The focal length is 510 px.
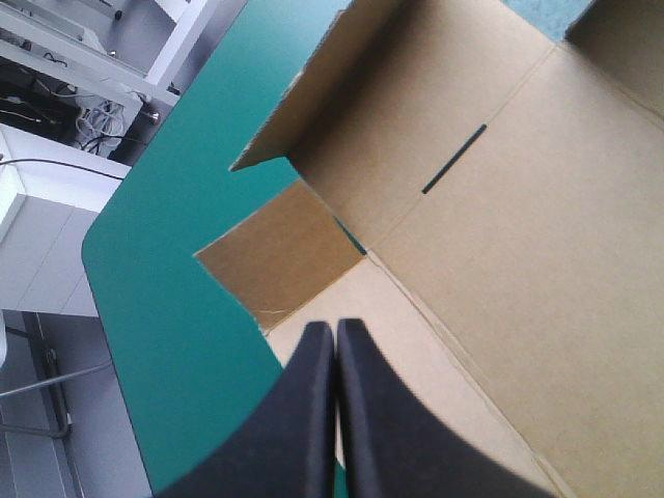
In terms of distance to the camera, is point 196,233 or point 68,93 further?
point 68,93

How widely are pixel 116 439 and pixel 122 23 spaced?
1912 mm

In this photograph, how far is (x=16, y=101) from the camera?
184.1cm

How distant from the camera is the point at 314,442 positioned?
0.235 feet

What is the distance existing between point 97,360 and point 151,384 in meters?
1.723

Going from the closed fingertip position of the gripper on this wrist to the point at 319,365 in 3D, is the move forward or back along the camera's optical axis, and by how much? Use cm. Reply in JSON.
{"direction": "back", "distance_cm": 2.5}

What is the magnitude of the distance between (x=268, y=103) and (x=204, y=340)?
0.247m

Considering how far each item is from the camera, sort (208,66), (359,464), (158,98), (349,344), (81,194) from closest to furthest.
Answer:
(359,464), (349,344), (208,66), (81,194), (158,98)

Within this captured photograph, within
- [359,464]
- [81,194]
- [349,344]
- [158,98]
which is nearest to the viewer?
[359,464]

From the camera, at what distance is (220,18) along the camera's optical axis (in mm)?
1976

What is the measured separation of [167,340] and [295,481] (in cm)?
51.7

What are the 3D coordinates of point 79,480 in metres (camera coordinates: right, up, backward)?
(-0.938, -0.973, -1.956)

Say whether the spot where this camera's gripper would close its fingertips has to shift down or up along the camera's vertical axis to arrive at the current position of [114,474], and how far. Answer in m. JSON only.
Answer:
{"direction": "down", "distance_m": 0.859}

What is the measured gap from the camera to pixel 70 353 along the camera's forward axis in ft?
7.183

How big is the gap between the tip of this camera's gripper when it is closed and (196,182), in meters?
0.479

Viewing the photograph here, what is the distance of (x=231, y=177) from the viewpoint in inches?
21.03

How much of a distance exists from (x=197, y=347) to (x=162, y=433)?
94mm

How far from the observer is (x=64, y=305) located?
164.0 centimetres

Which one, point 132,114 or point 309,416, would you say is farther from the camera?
point 132,114

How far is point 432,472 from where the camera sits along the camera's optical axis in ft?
0.203

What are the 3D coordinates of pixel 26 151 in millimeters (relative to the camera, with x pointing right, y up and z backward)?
(-918, 219, -1580)

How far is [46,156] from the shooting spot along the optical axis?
5.383 feet

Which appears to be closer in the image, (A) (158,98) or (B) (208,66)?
(B) (208,66)

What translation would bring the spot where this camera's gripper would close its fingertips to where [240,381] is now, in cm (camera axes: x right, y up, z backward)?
(-8.1, -11.2, -34.6)

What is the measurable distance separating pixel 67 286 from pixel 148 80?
0.827m

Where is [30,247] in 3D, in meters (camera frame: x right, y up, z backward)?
(-0.834, -0.067, -1.454)

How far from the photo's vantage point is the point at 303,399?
0.272 feet
